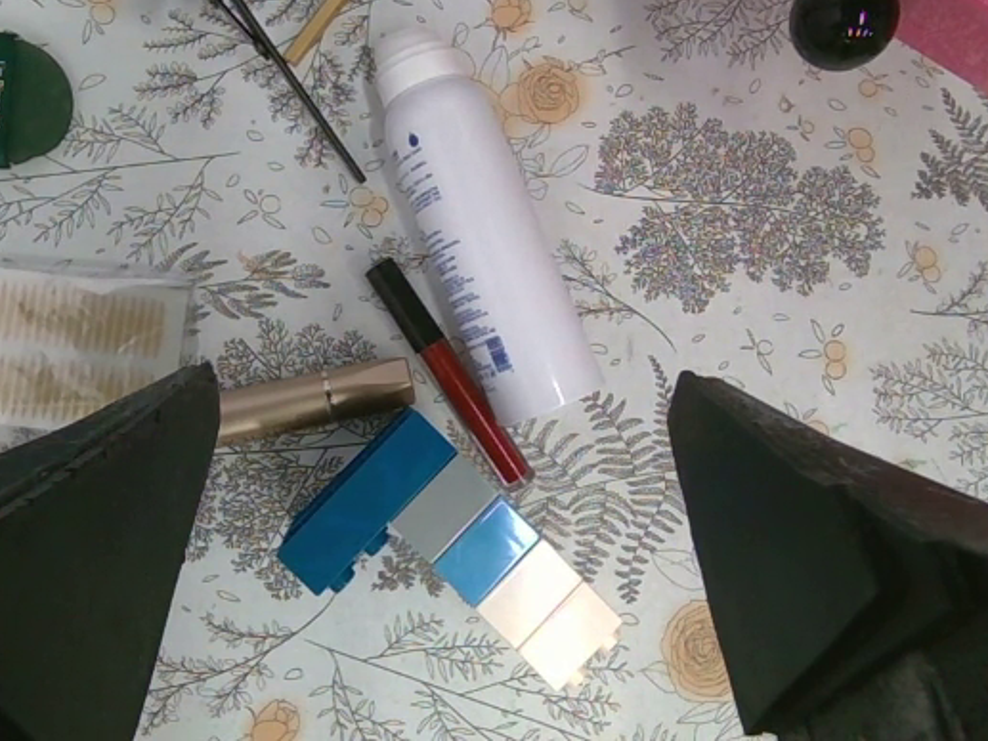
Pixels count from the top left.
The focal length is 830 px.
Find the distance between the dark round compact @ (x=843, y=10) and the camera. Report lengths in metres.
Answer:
0.239 metres
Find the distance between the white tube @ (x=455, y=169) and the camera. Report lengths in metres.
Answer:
0.301 metres
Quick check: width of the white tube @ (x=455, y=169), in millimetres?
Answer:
42 millimetres
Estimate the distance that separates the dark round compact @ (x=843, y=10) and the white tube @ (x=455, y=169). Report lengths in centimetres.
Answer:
13.4 centimetres
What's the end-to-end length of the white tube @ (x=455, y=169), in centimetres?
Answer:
15.2 centimetres
